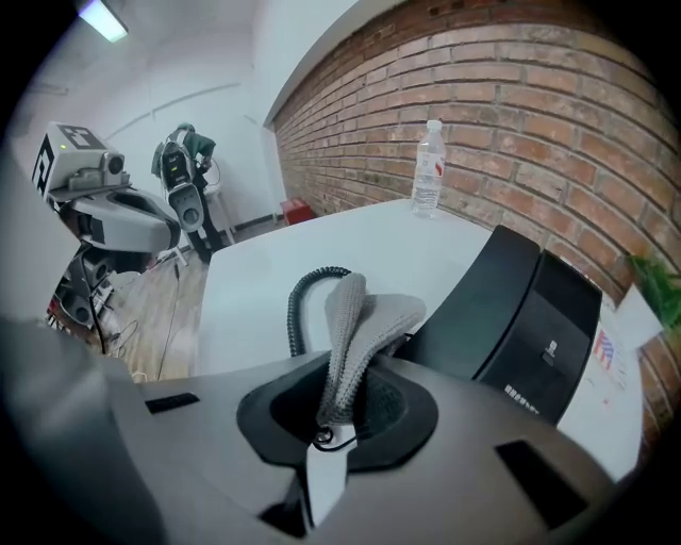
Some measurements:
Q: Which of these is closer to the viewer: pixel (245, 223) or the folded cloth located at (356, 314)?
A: The folded cloth located at (356, 314)
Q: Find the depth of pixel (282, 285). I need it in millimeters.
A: 214mm
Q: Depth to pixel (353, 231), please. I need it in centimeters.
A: 32.8cm
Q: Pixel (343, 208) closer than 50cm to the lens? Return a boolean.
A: False
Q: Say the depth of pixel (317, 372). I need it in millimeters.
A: 76mm
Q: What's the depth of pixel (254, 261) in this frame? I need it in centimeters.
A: 26.4cm
